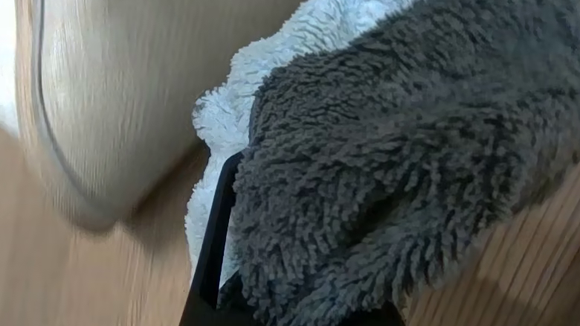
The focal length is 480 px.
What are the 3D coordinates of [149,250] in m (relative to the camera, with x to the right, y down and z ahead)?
(-0.110, 0.068, 0.360)

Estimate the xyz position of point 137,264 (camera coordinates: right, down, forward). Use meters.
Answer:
(-0.121, 0.081, 0.367)

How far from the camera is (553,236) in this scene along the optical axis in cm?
21.3

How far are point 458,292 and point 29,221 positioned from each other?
42.5 cm

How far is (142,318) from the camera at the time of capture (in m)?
0.366

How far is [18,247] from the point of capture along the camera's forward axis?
0.483m

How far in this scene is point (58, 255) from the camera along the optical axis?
43.7cm

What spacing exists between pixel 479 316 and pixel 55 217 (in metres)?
0.385

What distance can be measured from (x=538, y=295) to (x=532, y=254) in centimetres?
1.7

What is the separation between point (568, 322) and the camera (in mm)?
210

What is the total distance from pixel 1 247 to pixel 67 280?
14.8 centimetres

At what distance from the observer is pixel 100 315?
39.7 cm

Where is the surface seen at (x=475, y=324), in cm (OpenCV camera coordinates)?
(8.7, 7.6, 23.1)

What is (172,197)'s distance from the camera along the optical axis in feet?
1.122

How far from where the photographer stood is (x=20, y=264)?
48.3 centimetres

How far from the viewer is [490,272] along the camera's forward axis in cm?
22.6

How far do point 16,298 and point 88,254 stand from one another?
16.0cm
